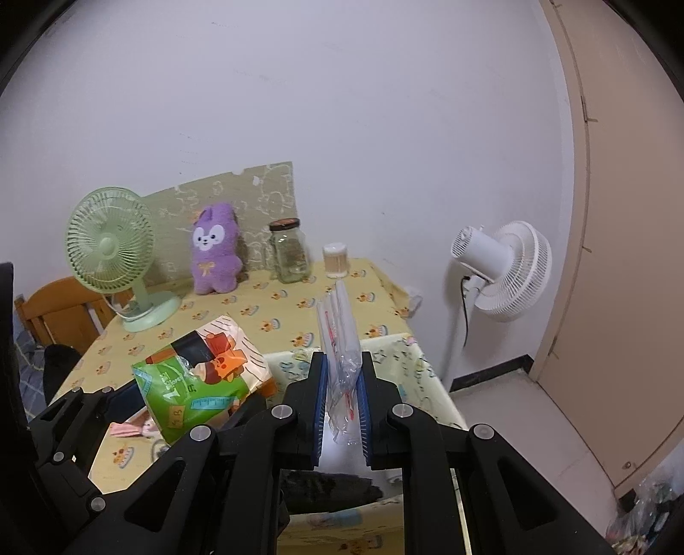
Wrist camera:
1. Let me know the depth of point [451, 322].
89.4 cm.
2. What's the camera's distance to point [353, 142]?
59.3 cm.
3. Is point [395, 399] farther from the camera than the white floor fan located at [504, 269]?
No.
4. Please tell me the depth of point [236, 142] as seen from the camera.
55.0 cm.
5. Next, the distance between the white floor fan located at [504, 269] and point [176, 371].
70.1 cm.
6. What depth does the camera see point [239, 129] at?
53.4 cm.
